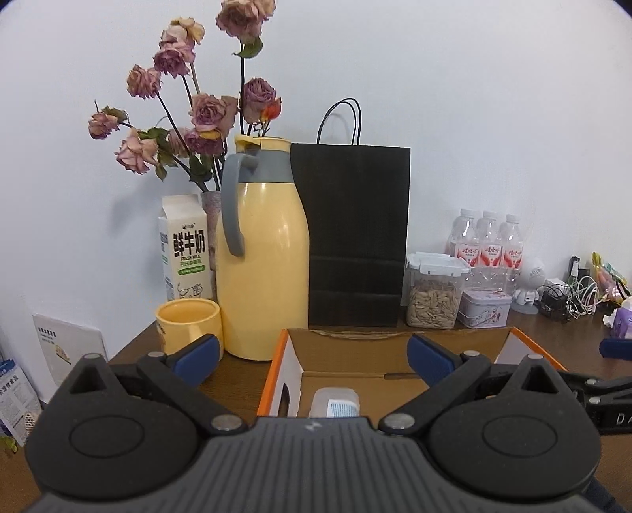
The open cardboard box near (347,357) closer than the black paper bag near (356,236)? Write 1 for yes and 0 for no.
1
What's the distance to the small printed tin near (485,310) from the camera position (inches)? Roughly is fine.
20 in.
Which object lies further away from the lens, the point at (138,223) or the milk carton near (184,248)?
The point at (138,223).
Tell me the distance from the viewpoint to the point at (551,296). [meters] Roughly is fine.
0.56 m.
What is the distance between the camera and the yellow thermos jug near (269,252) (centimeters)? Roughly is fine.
38 cm.
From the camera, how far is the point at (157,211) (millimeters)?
629 mm.
